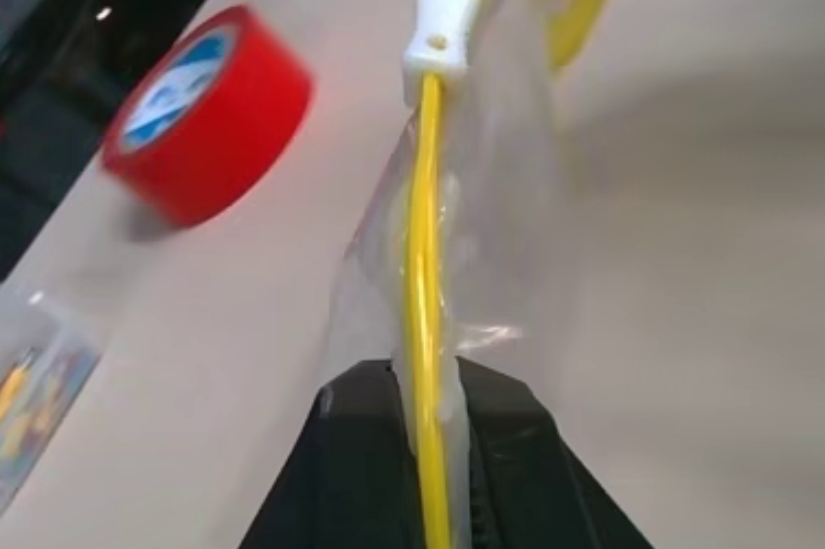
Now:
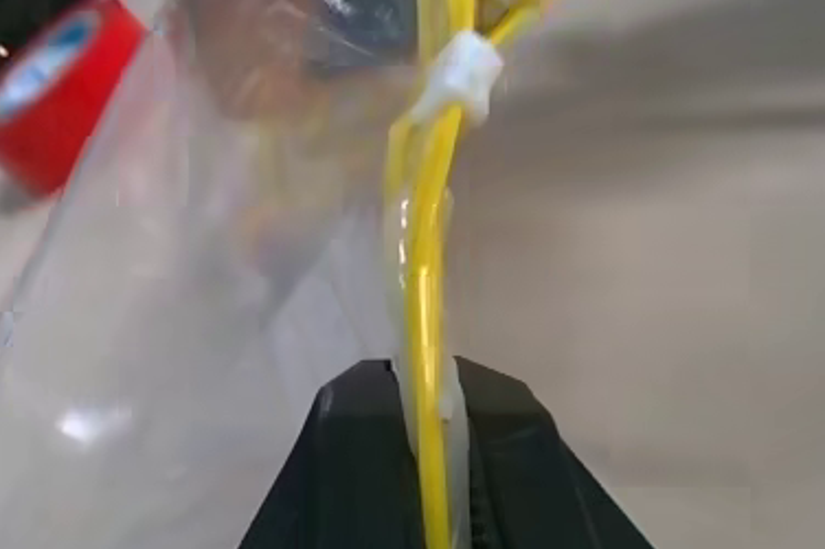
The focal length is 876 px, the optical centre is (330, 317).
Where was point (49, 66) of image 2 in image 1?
[185, 86]
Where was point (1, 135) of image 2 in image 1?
[137, 161]
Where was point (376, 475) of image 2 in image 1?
on the gripper
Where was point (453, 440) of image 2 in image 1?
on the gripper
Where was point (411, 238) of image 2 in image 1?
moved
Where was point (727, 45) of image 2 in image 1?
out of view
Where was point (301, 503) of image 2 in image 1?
on the gripper
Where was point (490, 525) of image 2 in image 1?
on the gripper
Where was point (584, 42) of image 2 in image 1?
out of view
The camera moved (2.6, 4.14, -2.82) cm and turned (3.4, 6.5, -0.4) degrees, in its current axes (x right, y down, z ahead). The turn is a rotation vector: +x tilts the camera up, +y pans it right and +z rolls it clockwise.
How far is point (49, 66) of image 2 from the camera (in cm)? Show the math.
In image 1: (185, 86)
Lens distortion: small
Corrected for the turn = (185, 86) rotated by (-3.4, -6.5, 0.4) degrees = (85, 134)
Shift in y = 134 - 66 = 68 px
Pixels from centre = 134 - 317 = -183 px
Depth = (focal length * move down - pixels from centre * move ahead) / shift = (876 * 4.14 - (-183) * (-2.82)) / 68 = (3626.64 - 516.06) / 68 = 3110.58 / 68 = 45.7 cm
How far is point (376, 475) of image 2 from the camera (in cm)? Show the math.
In image 1: it moves with the camera, so can't triangulate
Depth by eye: about 6.9 cm
